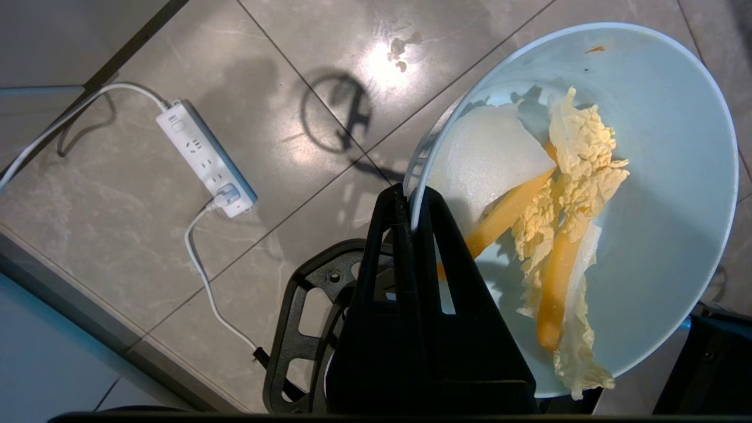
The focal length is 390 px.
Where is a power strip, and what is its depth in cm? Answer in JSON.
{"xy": [181, 122], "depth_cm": 65.7}
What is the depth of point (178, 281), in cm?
79.2
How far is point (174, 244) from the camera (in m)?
0.762
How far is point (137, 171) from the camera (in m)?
0.706
